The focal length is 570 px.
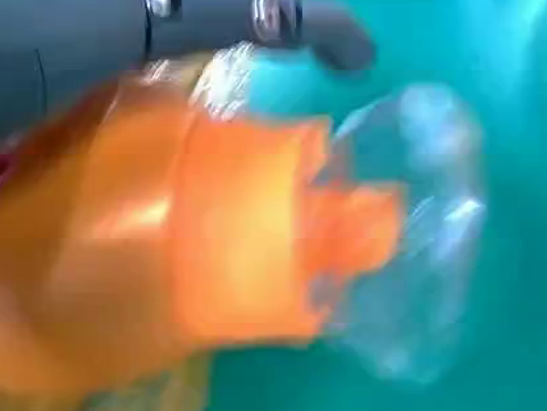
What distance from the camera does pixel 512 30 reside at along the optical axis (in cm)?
19.0

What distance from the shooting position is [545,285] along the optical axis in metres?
0.135

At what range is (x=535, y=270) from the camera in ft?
0.452

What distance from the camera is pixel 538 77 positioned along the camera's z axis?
176 mm

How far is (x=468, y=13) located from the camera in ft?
0.655

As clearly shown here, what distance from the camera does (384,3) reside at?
0.688 ft

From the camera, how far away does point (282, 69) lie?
0.194 m
